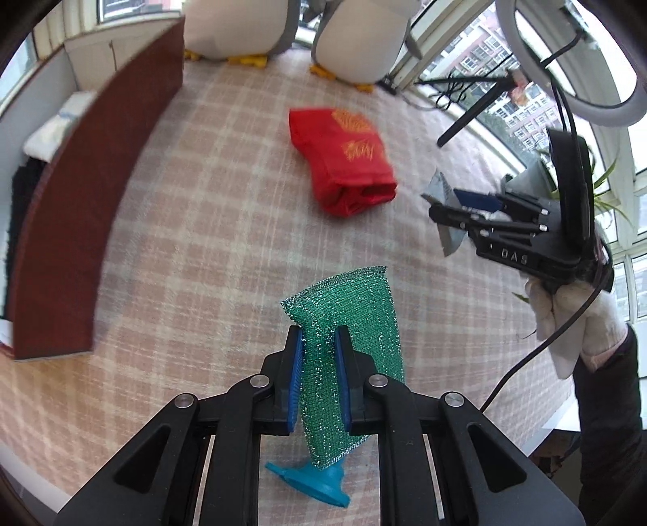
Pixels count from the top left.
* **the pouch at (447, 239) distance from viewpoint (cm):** 21.1
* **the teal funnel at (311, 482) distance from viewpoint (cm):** 13.4
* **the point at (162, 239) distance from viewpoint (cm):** 17.6
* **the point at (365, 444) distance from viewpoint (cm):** 19.7
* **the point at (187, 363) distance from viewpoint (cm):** 16.4
